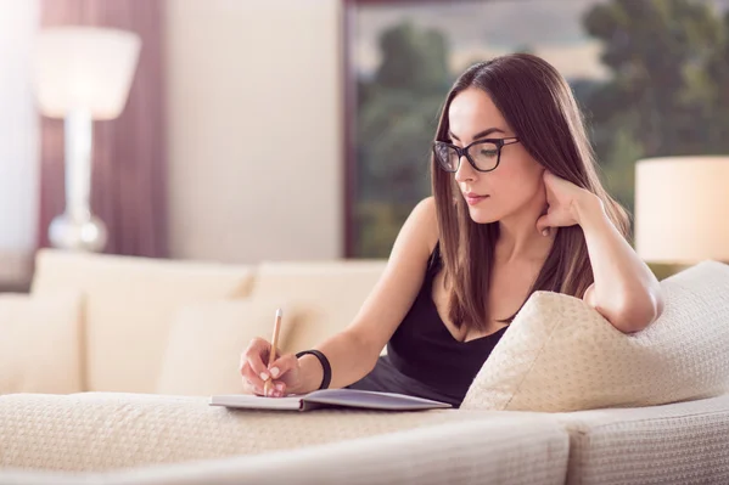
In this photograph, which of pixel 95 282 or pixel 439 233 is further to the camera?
pixel 95 282

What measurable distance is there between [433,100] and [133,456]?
141 inches

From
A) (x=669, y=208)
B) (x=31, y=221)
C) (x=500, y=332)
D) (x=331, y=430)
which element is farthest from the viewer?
(x=31, y=221)

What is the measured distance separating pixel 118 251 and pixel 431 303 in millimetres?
3022

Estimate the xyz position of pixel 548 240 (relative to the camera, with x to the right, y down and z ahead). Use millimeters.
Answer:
(374, -5, 2307)

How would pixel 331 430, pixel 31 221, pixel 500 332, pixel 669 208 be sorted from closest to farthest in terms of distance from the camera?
1. pixel 331 430
2. pixel 500 332
3. pixel 669 208
4. pixel 31 221

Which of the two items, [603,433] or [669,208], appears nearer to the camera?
[603,433]

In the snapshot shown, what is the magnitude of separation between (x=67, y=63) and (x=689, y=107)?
2.43m

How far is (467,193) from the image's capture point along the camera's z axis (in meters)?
2.20

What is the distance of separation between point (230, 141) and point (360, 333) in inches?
118

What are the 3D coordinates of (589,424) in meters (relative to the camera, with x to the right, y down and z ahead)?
(0.29, 0.23, 1.46)

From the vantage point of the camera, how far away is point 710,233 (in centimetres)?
318

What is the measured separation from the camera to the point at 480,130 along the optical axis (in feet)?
7.11

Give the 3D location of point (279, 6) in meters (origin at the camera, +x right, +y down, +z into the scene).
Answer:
(-0.38, -1.06, 5.08)

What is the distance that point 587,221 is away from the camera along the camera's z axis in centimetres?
205

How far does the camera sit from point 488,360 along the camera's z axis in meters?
1.75

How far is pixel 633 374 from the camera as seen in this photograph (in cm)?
169

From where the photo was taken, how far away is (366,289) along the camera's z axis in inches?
127

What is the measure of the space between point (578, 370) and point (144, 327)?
2136 millimetres

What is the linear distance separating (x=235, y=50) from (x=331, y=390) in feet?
12.5

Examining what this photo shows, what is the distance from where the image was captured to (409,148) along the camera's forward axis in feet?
16.1

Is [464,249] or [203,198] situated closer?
[464,249]

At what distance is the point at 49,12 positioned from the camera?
4836mm
